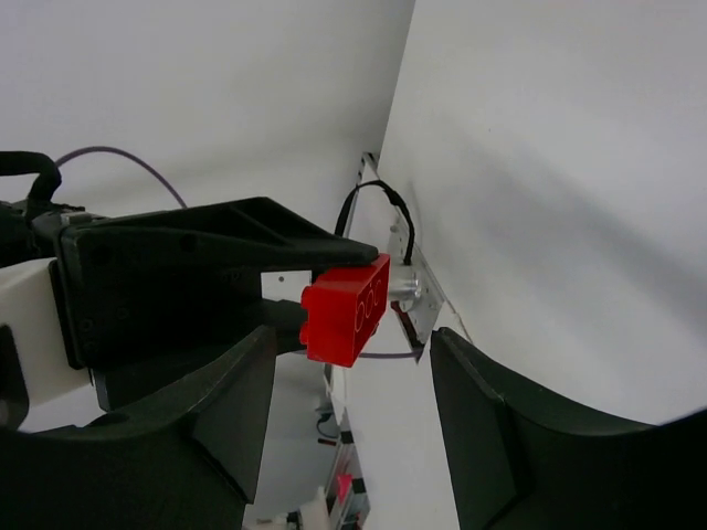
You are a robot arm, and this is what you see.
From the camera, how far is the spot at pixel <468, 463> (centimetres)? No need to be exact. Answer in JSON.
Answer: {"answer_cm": 10}
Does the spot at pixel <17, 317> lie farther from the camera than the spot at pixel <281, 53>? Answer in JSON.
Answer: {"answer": false}
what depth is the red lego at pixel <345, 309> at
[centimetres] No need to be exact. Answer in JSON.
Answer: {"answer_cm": 17}
